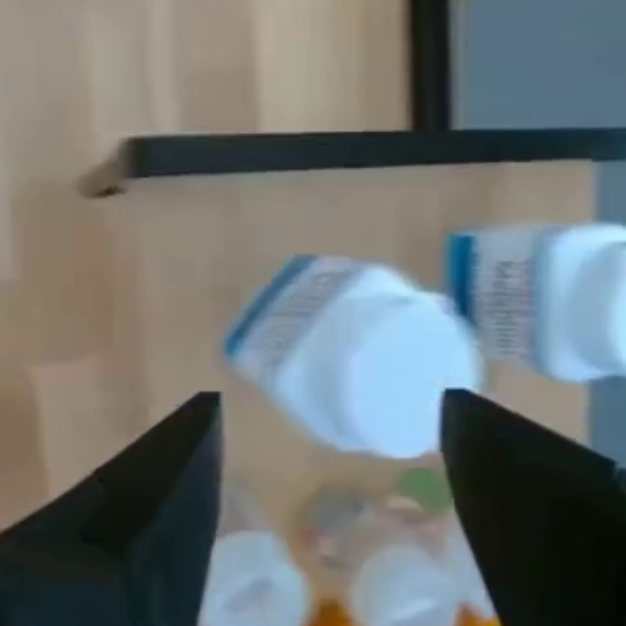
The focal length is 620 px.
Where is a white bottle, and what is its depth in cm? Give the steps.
Position in the image: (586, 300)
Opposite edges: (582, 226), (586, 380)
Size in pixels = sqrt((586 - 582)^2 + (380 - 226)^2) = 154 px
Real size ≈ 4.8 cm
Depth = focal length * real size / size in pixels = 620 * 4.8 / 154 = 19.3 cm
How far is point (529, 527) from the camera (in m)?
0.078
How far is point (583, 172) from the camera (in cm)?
25.7
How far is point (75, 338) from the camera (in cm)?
34.4
